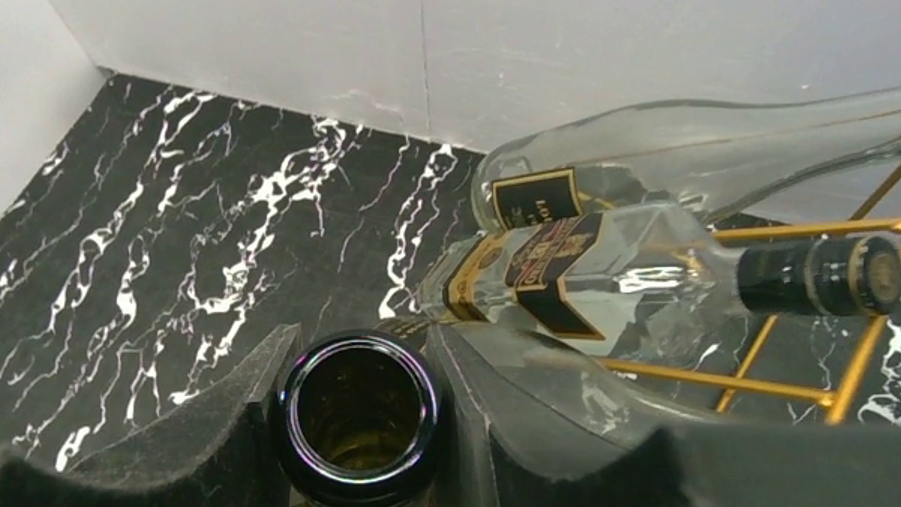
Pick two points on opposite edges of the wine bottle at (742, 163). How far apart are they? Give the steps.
Real size ≈ 5.2 cm
Edges: (735, 104), (747, 205)
Apparent size = sqrt((747 - 735)^2 + (205 - 104)^2) = 102 px
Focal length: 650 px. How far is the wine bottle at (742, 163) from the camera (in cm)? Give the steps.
Distance from the camera = focal length * real size / apparent size = 650 * 5.2 / 102 = 33.1 cm
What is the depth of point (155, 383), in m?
0.499
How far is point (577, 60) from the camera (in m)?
0.450
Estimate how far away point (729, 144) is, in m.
0.324
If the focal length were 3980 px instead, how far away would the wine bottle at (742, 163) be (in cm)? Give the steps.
Distance from the camera = focal length * real size / apparent size = 3980 * 5.2 / 102 = 202.9 cm
